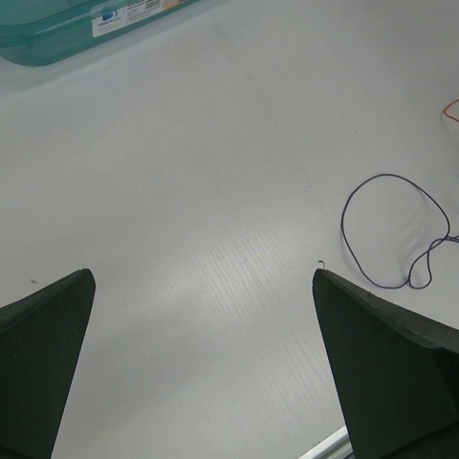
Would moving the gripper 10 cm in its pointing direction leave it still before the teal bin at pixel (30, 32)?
Yes.
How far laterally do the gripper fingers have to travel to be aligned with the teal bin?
14.6 cm to the left.
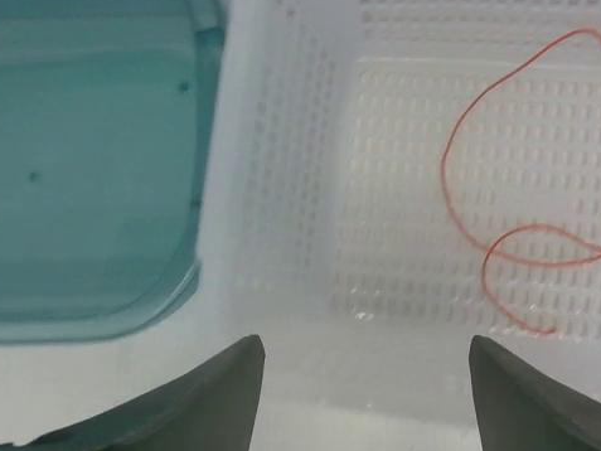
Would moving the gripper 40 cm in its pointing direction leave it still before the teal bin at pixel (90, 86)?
No.
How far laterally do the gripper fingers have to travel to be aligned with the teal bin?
22.8 cm to the left.
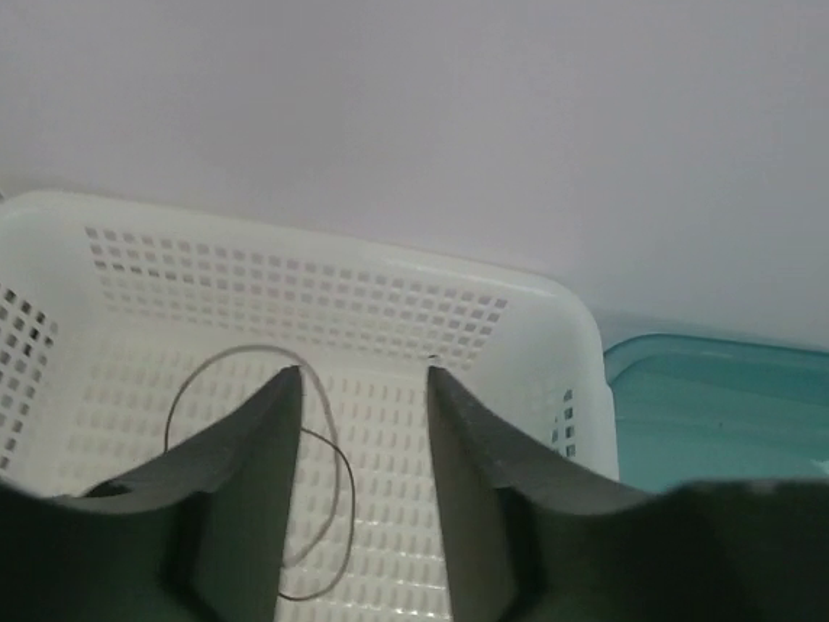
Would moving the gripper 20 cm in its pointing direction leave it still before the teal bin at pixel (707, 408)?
No.
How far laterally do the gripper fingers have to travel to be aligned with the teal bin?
24.8 cm to the right.
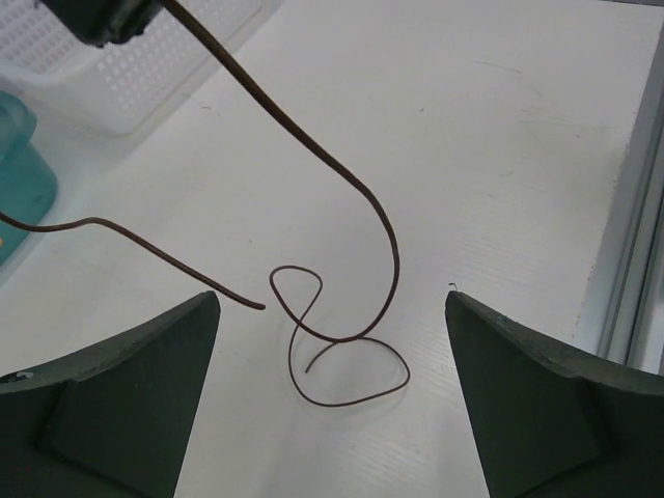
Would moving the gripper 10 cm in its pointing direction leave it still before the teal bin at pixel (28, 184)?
Yes.
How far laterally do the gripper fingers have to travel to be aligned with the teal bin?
27.4 cm to the left.
